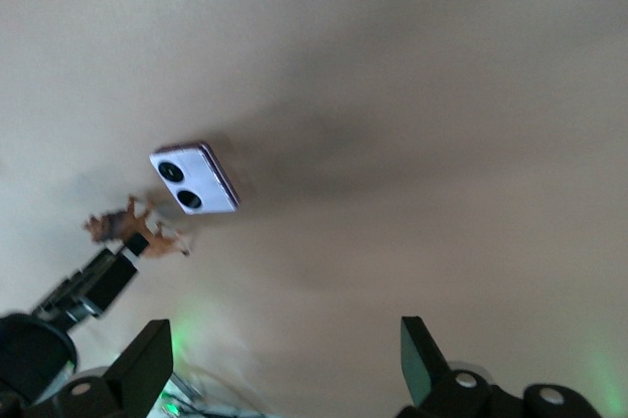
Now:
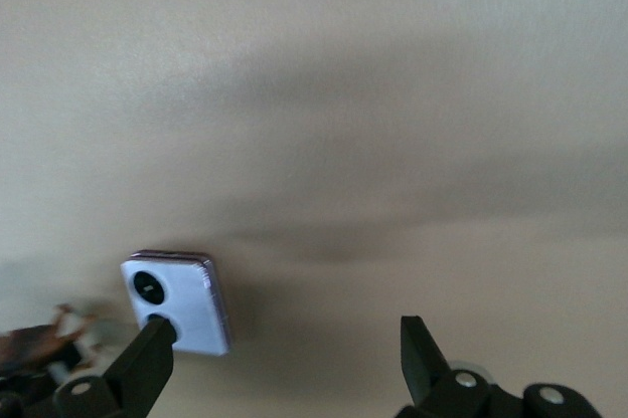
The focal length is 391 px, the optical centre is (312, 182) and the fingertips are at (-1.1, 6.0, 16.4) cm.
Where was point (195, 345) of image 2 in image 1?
[214, 207]
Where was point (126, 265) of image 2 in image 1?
[151, 159]
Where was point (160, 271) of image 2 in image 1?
[174, 159]
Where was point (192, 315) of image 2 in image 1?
[205, 186]
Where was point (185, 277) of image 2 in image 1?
[192, 160]
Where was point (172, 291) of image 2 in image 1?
[186, 172]
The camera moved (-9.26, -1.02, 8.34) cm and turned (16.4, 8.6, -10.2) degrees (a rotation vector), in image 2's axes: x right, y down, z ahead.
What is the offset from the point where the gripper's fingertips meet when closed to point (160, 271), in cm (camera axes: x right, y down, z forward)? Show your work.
Same point in image 1: (174, 159)
Lens distortion: small
With the camera's turn undone = (174, 159) rotated by (-16.4, -8.6, 10.2) degrees = (97, 242)
Disparity in x = 97 − 160 = -63 px
Pixels from centre = 97 − 312 = -215 px
Depth = (focal length × move right − pixels from centre × move ahead) ÷ disparity = (391 × (-9.26) − (-215) × 8.34) ÷ (-63) = (-3620.66 − (-1793.1)) ÷ (-63) = -1827.56 ÷ (-63) = 29.0 cm
Right of the camera ≈ -11.4 cm
Down from the camera ≈ 6.7 cm
Offset = (right, down, depth) − fingertips = (-11.4, 6.7, 29.0) − (-1.1, 6.0, 16.4) = (-10.3, 0.7, 12.6) cm
Between the fingers? no
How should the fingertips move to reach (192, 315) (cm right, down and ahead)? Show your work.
Same point in image 1: (205, 186)
Lens distortion: small
With the camera's turn undone = (205, 186) rotated by (-16.4, -8.6, 10.2) degrees = (123, 278)
Disparity in x = 123 − 192 = -69 px
Pixels from centre = 123 − 312 = -189 px
Depth = (focal length × move right − pixels from centre × move ahead) ÷ disparity = (391 × (-9.26) − (-189) × 8.34) ÷ (-69) = (-3620.66 − (-1576.26)) ÷ (-69) = -2044.4 ÷ (-69) = 29.6 cm
Right of the camera = (x − centre x) × depth ÷ focal length = (192 − 312) × 29.6 ÷ 391 = -9.1 cm
Down from the camera = (y − centre y) × depth ÷ focal length = (315 − 182) × 29.6 ÷ 391 = 10.1 cm
Offset = (right, down, depth) − fingertips = (-9.1, 10.1, 29.6) − (-1.1, 6.0, 16.4) = (-8.0, 4.1, 13.2) cm
Between the fingers? no
